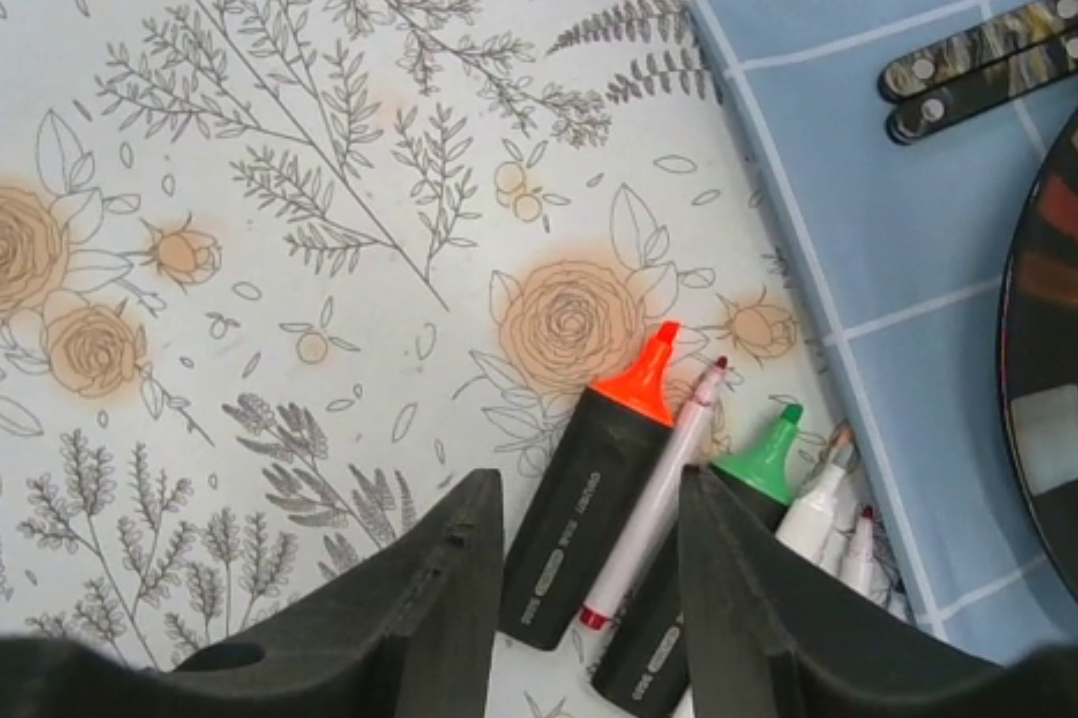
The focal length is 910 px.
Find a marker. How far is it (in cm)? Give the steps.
Location: (615, 435)
Edges: (514, 638), (670, 324)
Size in the image = √((670 − 514)² + (638 − 324)²) = 351 px
Actual size ≈ 9.9 cm
Distance from the camera = focal length × actual size / size in the image = 910 × 9.9 / 351 = 25.7 cm
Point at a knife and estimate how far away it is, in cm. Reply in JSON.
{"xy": [1062, 17], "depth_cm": 26.2}
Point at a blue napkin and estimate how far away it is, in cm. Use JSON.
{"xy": [899, 232], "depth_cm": 26.5}
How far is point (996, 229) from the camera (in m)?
0.266
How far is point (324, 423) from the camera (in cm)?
26.7
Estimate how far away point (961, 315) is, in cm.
26.5
